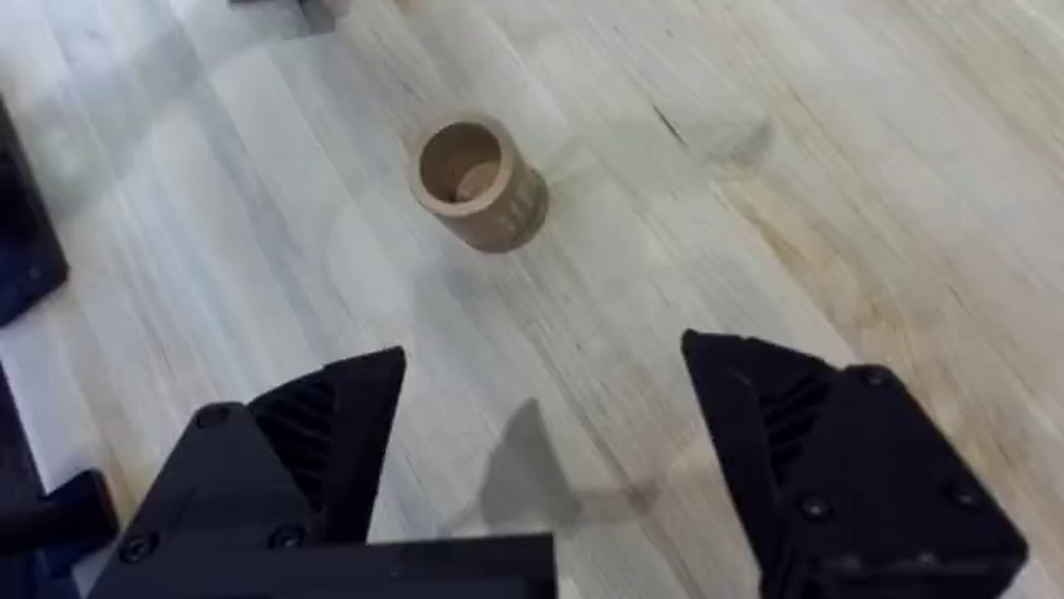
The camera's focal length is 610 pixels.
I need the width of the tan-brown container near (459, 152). 5.2 cm
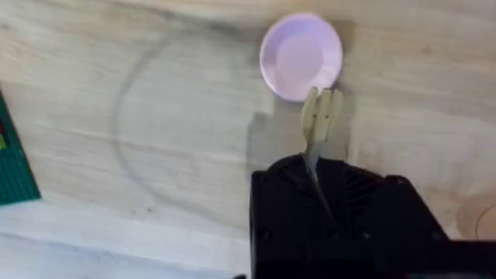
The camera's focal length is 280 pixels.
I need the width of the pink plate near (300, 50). 8.0 cm
